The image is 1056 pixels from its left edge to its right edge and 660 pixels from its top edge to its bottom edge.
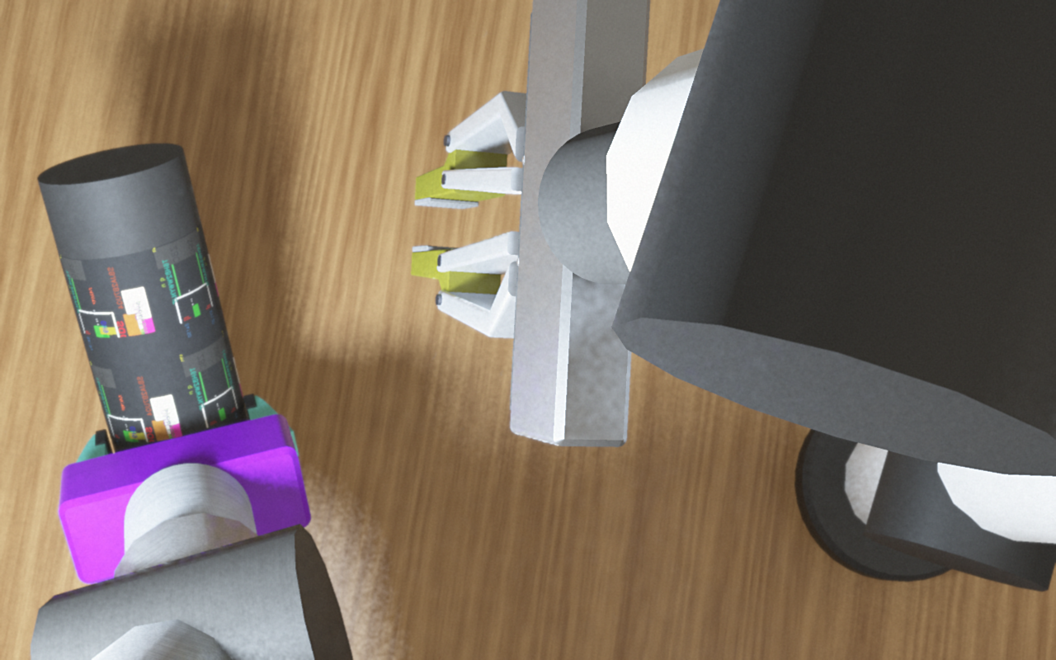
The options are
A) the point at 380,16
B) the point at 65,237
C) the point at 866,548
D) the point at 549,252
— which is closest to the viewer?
the point at 549,252

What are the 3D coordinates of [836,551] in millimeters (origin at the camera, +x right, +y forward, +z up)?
(195, 857, -140)

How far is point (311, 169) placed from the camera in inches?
36.75

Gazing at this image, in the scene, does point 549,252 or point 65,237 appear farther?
point 65,237

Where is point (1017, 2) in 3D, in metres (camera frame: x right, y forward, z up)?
(0.087, 0.240, 0.058)

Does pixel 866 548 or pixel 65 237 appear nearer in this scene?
pixel 65 237

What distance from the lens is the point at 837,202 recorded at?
238 mm

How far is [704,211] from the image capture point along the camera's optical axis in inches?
10.02

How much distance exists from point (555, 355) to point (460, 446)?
490 mm

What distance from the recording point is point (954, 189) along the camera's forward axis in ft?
0.770

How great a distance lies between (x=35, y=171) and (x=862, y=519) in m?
0.601

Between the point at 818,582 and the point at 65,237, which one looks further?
the point at 818,582

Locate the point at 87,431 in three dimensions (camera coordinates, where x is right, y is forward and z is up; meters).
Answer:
(-0.294, 0.906, -0.068)

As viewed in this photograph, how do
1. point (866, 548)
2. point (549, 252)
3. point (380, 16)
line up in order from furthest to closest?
1. point (380, 16)
2. point (866, 548)
3. point (549, 252)

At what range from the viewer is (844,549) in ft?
2.803

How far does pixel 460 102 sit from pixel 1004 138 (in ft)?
2.384

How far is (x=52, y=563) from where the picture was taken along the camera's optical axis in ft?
2.927

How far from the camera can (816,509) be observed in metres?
0.859

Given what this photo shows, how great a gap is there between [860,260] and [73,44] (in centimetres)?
83.0

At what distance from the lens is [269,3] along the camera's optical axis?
0.953 m

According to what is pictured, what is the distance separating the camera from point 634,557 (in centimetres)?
88.9

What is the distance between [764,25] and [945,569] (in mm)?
665

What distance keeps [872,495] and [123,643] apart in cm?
46.9
